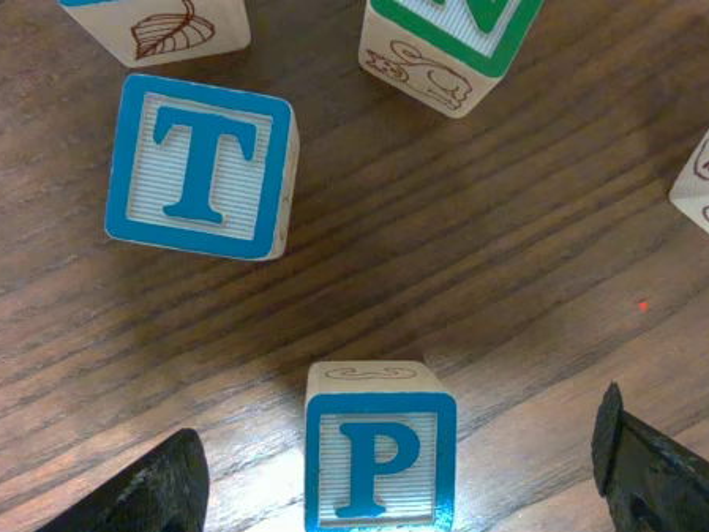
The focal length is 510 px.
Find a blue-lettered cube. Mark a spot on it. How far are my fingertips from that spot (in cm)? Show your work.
Where the fingertips would meet: at (390, 469), depth ≈ 9.5 cm
Blue-lettered cube: at (204, 155), depth ≈ 9.1 cm
Forward = object depth - fingertip depth = 9.1 - 9.5 = -0.4 cm
Right of the fingertips ≈ -3.3 cm
Down from the fingertips ≈ -5.7 cm
Total distance = √(forward² + right² + down²) = √((-0.4)² + (-3.3)² + (-5.7)²) = 6.6 cm
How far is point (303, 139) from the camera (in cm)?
12.3
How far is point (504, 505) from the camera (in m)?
0.135
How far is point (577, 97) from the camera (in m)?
0.131
